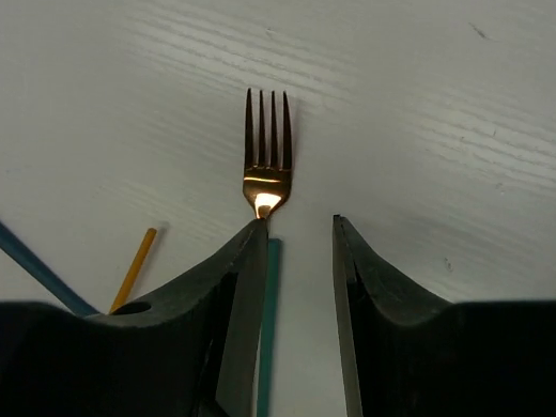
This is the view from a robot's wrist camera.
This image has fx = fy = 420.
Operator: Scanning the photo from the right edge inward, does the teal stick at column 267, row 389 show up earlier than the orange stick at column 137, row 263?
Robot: Yes.
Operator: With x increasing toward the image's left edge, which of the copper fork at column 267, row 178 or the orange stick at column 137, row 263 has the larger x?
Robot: The orange stick.
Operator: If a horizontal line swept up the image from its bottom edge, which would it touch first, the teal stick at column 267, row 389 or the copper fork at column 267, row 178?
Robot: The teal stick.
